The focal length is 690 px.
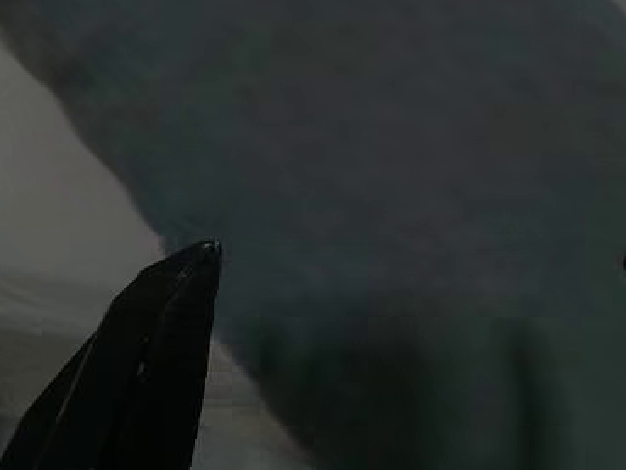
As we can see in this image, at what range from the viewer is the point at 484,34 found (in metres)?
0.263

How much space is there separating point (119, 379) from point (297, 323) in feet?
0.485

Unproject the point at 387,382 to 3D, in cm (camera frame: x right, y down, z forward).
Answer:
(2.4, 4.6, 22.0)

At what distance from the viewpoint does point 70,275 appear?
0.341 metres

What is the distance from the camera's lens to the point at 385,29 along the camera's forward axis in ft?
0.837

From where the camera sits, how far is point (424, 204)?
0.231 meters

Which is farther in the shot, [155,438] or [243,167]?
[243,167]

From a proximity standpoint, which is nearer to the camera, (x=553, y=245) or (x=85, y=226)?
(x=553, y=245)

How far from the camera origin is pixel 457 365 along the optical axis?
21.9 centimetres

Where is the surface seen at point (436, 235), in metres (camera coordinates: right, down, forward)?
(0.041, 0.000, 0.228)

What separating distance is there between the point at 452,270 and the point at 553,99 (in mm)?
85

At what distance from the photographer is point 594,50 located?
0.905ft

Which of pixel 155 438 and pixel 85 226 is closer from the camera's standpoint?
pixel 155 438

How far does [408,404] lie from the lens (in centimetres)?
21.8

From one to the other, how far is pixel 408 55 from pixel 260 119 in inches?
2.40

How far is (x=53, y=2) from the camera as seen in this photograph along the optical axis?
0.265m

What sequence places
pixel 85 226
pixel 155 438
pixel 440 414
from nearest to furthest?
pixel 155 438 → pixel 440 414 → pixel 85 226

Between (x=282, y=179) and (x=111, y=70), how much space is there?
0.078 metres

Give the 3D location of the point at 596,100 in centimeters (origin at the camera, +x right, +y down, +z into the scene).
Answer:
(11.2, -5.3, 26.2)

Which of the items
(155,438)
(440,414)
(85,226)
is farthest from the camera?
(85,226)

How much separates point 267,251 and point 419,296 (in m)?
0.052

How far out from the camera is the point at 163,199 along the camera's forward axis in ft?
0.796
